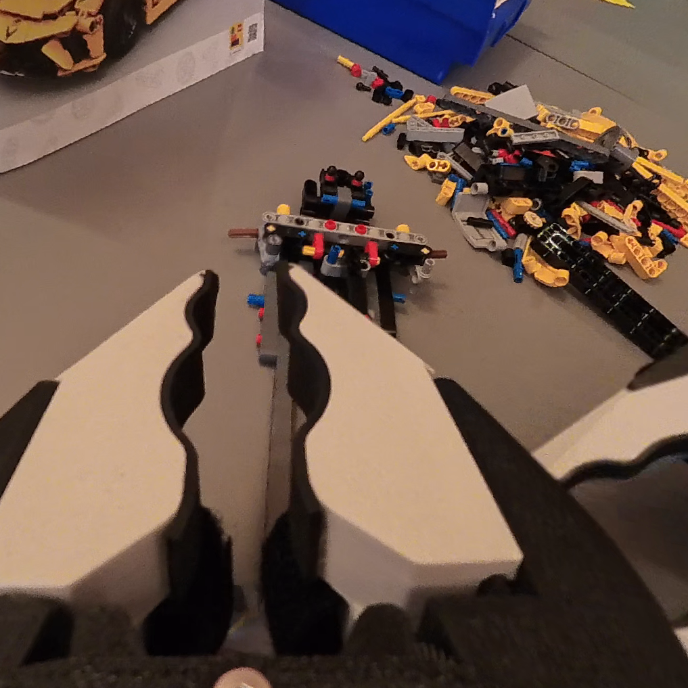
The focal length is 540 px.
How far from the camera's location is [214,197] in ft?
0.998

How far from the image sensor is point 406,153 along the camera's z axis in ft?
1.306

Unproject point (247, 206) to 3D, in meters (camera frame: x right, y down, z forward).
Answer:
(-0.060, -0.082, 0.311)

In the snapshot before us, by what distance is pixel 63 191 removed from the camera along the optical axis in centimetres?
26.8

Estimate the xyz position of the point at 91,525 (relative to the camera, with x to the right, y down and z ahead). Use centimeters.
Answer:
(-3.3, 2.3, 6.6)

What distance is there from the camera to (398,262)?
0.301 m

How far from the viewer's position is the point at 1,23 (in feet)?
0.711

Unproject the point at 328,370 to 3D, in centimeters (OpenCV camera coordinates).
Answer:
(-0.4, 0.4, 9.9)

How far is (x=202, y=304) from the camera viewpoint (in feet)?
0.388

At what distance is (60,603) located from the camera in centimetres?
5.9

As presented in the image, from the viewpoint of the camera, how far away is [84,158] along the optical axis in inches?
11.30

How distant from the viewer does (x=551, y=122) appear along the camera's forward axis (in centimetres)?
43.0
